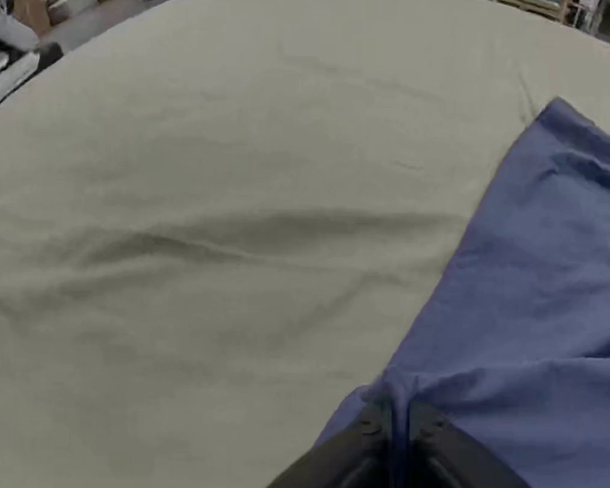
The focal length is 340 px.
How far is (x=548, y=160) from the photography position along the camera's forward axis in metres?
0.253

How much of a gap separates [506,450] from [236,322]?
0.154 m

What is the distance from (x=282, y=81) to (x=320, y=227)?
0.755 feet

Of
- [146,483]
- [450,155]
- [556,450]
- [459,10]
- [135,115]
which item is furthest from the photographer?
[459,10]

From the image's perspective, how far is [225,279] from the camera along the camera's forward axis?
205 mm

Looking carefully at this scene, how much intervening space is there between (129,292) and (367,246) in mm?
155

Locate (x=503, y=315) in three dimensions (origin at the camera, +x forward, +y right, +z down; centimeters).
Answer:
(16.3, 10.7, 4.0)

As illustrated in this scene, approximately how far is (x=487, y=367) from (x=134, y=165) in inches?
12.29

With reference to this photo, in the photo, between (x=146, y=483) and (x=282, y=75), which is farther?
(x=282, y=75)

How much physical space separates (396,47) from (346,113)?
0.738ft

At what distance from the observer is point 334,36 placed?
47.5cm

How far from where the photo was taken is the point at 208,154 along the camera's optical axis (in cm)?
28.6

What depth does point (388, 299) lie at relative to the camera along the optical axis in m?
0.187

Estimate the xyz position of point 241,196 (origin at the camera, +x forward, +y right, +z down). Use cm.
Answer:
(24.8, -4.6, -3.4)

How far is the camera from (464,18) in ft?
1.973

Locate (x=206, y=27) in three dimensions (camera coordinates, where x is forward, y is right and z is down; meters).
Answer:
(0.573, -0.213, -0.405)

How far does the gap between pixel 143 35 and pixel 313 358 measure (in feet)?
2.468

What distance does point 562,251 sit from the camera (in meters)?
0.183

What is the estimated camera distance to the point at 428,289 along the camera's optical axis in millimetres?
187

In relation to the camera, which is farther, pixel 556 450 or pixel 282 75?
pixel 282 75

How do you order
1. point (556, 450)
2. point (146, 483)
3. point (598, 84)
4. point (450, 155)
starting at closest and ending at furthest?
point (556, 450), point (146, 483), point (450, 155), point (598, 84)

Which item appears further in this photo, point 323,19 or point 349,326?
point 323,19

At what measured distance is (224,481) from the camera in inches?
5.39
